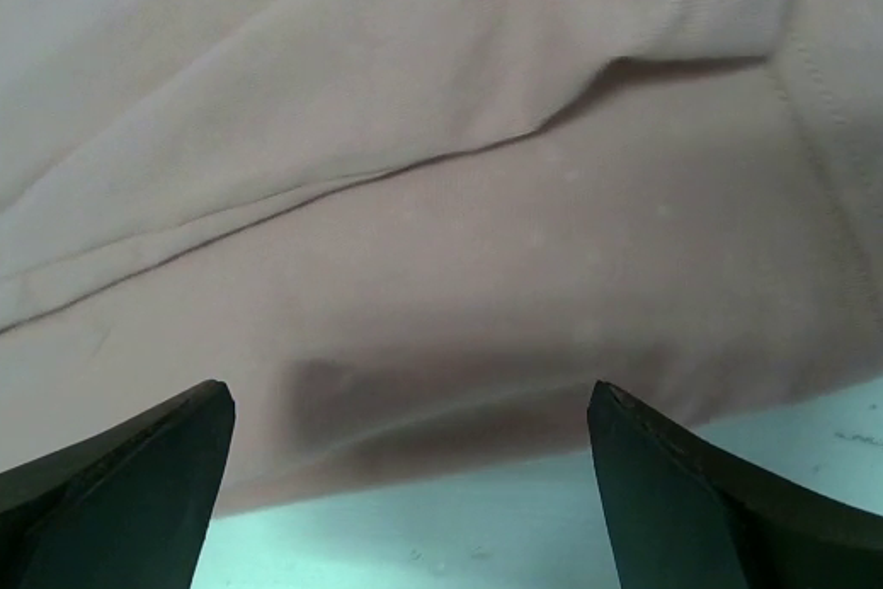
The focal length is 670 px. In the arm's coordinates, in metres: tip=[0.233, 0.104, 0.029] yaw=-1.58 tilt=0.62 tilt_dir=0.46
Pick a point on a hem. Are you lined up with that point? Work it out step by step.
Hem: at (455, 419)
Spot straight below the gripper: (438, 363)
Gap right in the picture ≈ 0.004 m
Gap up in the picture ≈ -0.016 m
Picture right, in the arm's axes = (cos(yaw), sin(yaw)) = (cos(-1.58), sin(-1.58)) = (-0.009, -1.000)
Picture up, in the arm's axes = (-sin(yaw), cos(yaw)) = (1.000, -0.009)
Move = gap right * picture right + gap up * picture up = 0.004 * (-0.009, -1.000) + (-0.016) * (1.000, -0.009) = (-0.016, -0.004) m
Target = tip + move = (0.233, 0.104) + (-0.016, -0.004) = (0.217, 0.100) m
Length of the move = sqrt((-0.016)^2 + (-0.004)^2) = 0.016 m
Lined up (within 0.02 m)? 0.016 < 0.02, so yes
